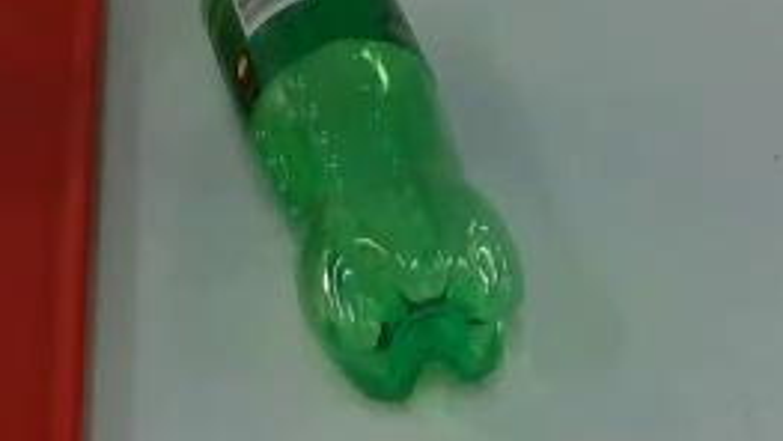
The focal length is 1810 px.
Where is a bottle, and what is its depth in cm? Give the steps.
Position in the image: (406, 254)
Opposite edges: (257, 157), (432, 74)
Size in pixels = sqrt((432 - 257)**2 + (157 - 74)**2) = 194 px
True size ~ 5.7 cm
Depth = focal length * true size / size in pixels = 1810 * 5.7 / 194 = 53.2 cm
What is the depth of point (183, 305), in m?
0.546
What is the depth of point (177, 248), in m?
0.563
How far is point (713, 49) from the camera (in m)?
0.617
